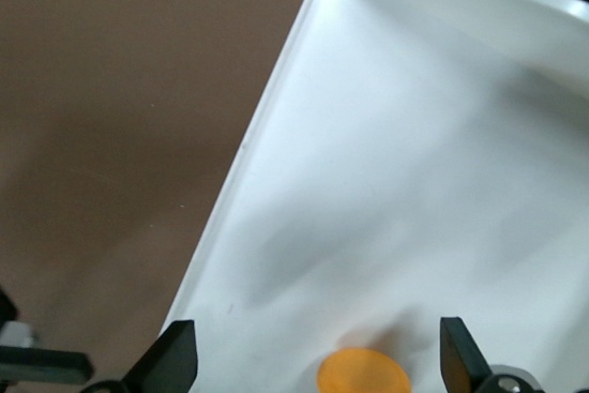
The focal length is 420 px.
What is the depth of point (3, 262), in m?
0.386
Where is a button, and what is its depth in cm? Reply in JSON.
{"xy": [362, 386], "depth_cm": 16.3}
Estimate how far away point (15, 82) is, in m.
0.358
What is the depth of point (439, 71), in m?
0.168
